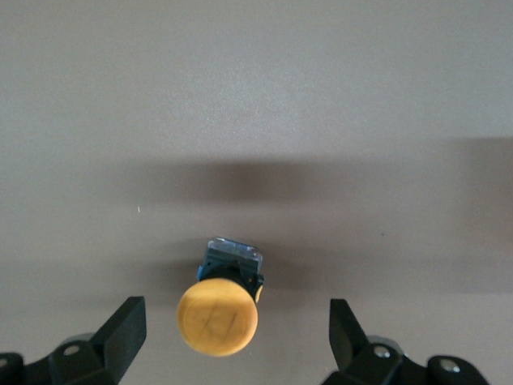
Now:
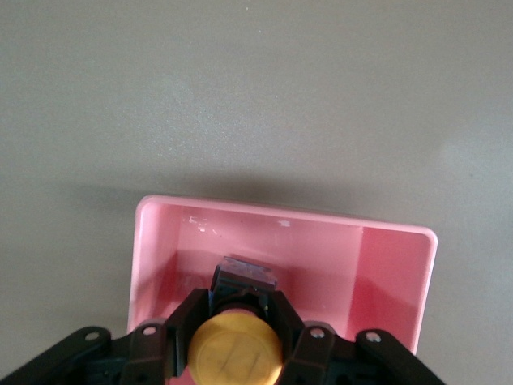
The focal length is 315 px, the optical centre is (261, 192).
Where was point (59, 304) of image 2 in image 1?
[452, 255]
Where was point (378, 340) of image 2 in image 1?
on the gripper
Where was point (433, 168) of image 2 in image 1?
out of view
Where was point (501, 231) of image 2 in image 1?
out of view
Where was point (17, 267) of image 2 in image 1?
[414, 224]
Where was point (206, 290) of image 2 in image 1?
on the gripper
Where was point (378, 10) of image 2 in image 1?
out of view
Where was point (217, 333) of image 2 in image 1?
moved
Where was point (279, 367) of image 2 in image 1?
on the gripper
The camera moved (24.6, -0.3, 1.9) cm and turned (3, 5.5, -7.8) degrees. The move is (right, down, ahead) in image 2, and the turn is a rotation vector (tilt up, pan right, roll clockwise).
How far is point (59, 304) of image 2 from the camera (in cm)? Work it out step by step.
Match in image 1: (452, 255)
Lens distortion: small
With the camera's turn undone = (452, 255) rotated by (-3, -5.5, 7.8) degrees = (404, 291)
Shift in x = 404 − 59 = 345 px
Pixels from centre = 404 − 261 = 143 px
Depth = (focal length × move right − pixels from centre × move ahead) / shift = (315 × 24.6 − 143 × 1.9) / 345 = (7749 − 271.7) / 345 = 7477.3 / 345 = 21.7 cm
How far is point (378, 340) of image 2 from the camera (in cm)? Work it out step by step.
Match in image 1: it moves with the camera, so can't triangulate
Depth ≈ 10.6 cm
